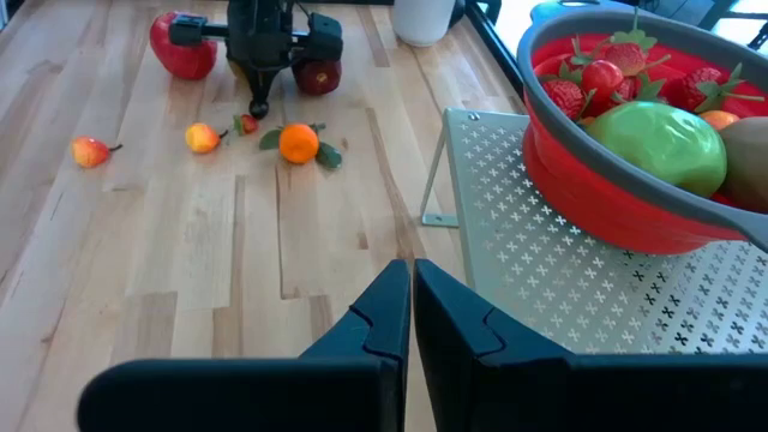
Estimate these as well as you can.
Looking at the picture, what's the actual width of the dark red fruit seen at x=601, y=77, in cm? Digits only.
2.4
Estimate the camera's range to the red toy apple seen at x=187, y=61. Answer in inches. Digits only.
19.2
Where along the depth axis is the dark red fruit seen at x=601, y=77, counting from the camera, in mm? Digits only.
251
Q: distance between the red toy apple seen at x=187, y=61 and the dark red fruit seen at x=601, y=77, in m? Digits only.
0.465
